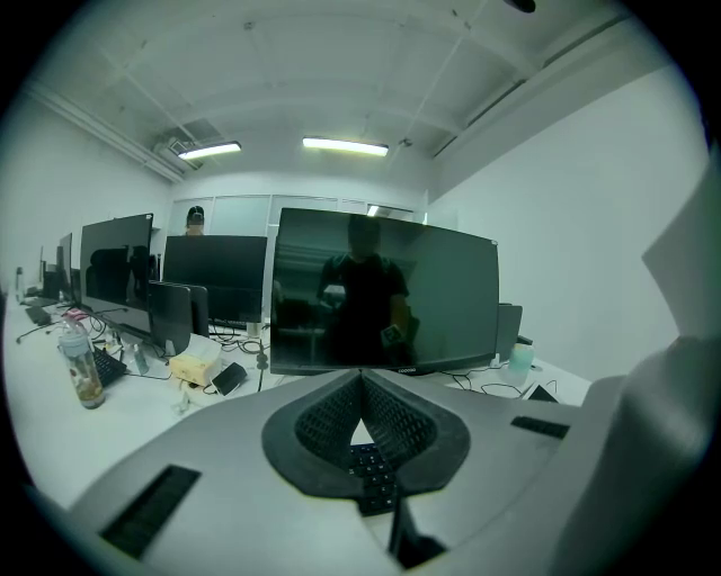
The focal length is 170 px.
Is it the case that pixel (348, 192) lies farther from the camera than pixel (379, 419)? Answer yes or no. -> yes
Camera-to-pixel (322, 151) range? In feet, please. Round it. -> 9 ft.
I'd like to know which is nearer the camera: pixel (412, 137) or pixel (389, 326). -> Pixel (389, 326) sits closer.
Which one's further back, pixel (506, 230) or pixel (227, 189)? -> Pixel (227, 189) is the farther one.
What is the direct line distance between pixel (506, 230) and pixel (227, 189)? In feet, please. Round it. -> They're about 15 ft apart.
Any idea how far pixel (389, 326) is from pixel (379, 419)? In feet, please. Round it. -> They're about 1 ft apart.
